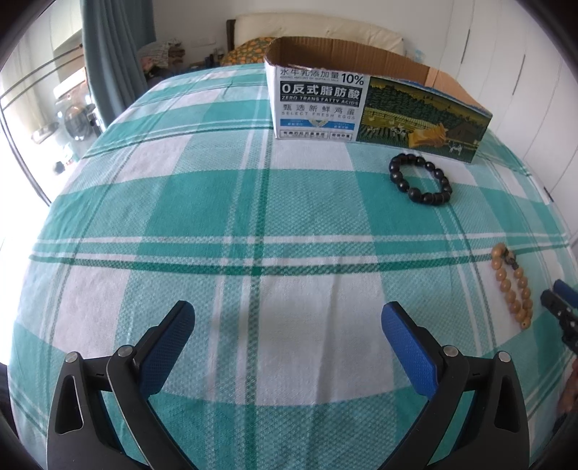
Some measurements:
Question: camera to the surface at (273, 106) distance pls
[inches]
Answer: 7.4 in

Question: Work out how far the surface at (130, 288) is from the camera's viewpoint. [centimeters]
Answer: 12.2 cm

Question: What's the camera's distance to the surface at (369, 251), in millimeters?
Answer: 144 mm

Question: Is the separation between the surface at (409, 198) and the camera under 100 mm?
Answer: nope

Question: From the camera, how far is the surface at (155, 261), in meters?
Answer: 0.135 m

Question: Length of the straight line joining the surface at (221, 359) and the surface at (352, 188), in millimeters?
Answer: 158 mm

